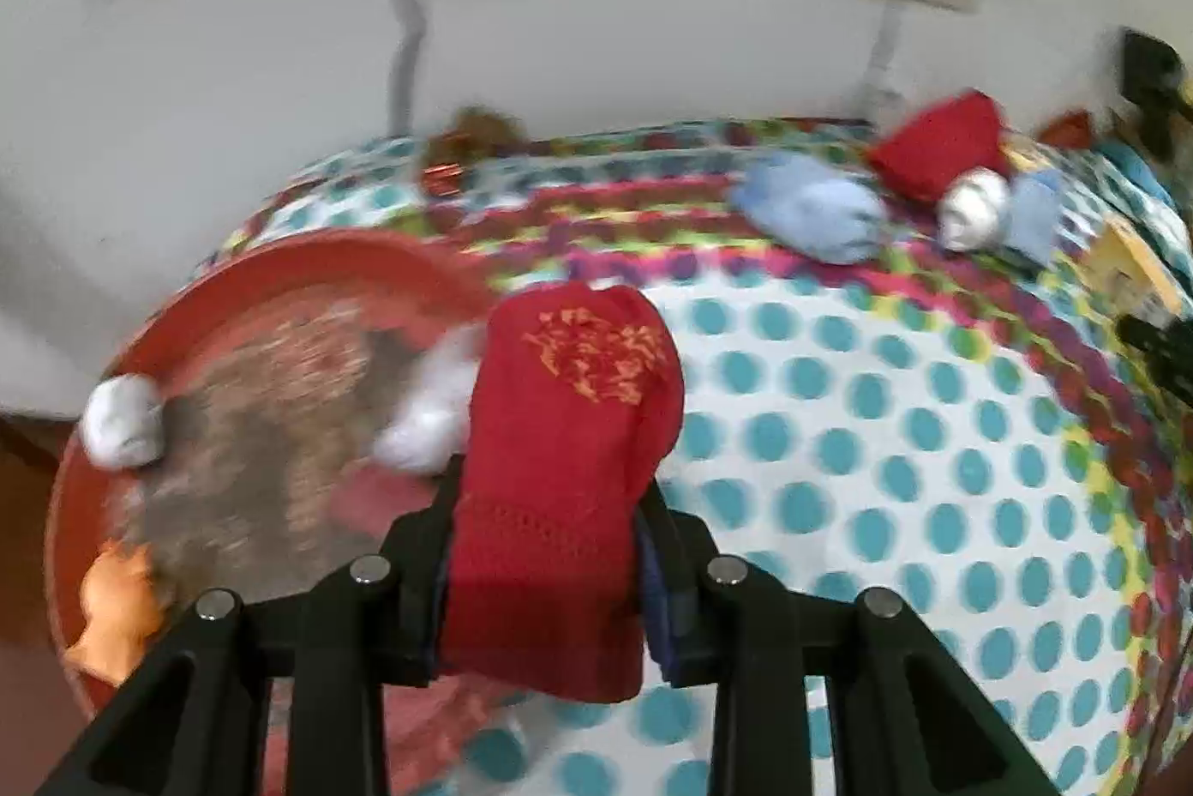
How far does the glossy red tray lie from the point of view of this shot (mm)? 276 mm
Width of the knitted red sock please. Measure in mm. 35 mm
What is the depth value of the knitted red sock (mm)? 95 mm
